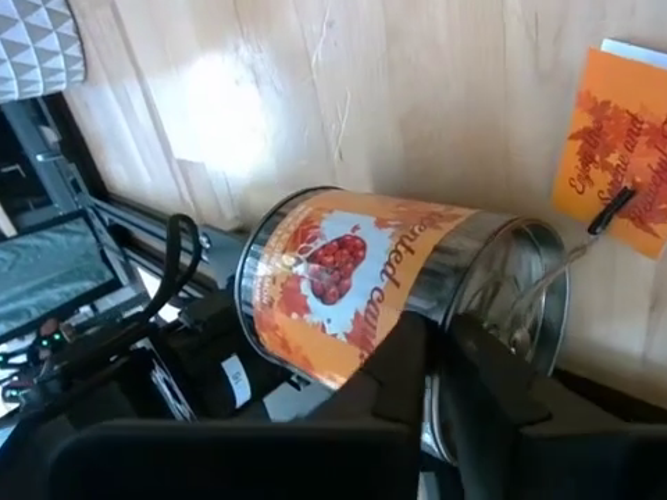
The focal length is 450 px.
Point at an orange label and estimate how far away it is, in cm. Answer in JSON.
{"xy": [350, 245], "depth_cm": 12.1}
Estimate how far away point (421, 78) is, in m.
0.152
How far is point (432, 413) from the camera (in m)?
0.104
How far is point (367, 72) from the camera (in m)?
0.167
